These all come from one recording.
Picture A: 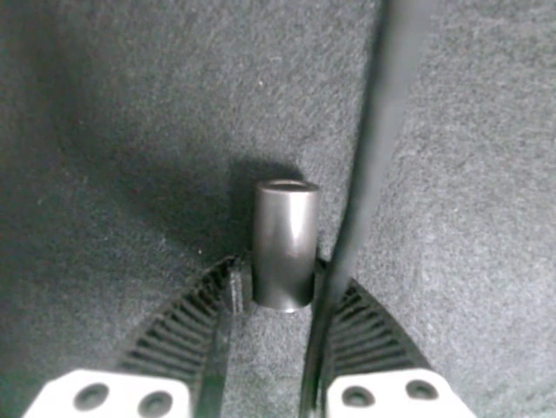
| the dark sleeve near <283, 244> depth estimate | 128 mm. |
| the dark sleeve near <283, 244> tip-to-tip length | 44 mm. |
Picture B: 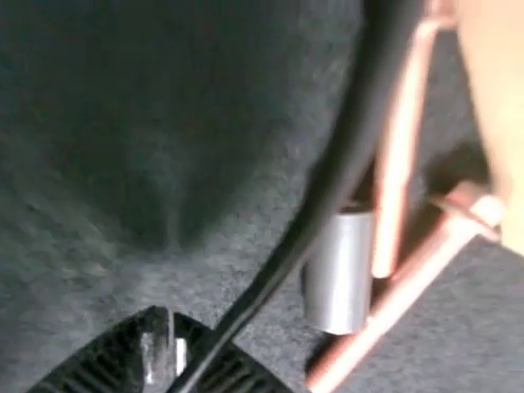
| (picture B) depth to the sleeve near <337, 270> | 126 mm. |
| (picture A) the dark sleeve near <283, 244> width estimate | 22 mm. |
